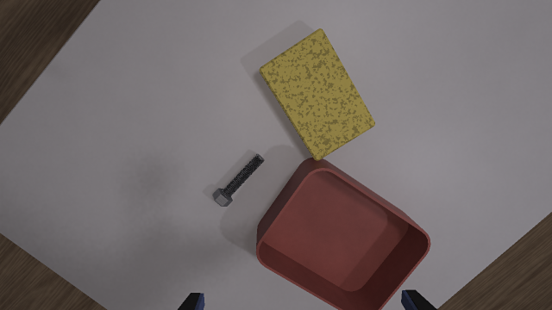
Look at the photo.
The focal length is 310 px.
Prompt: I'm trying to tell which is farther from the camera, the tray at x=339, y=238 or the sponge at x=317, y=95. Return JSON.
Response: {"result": "tray"}

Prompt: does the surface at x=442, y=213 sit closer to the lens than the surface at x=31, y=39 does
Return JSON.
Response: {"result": true}

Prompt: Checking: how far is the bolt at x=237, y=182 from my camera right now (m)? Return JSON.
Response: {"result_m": 0.342}

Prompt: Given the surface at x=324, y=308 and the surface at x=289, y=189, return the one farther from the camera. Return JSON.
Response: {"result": "surface at x=324, y=308"}

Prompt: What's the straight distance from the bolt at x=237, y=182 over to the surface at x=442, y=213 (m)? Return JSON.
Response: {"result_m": 0.246}

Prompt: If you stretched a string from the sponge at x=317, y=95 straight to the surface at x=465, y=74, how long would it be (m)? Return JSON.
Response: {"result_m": 0.168}

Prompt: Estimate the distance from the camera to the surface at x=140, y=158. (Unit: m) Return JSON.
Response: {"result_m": 0.346}

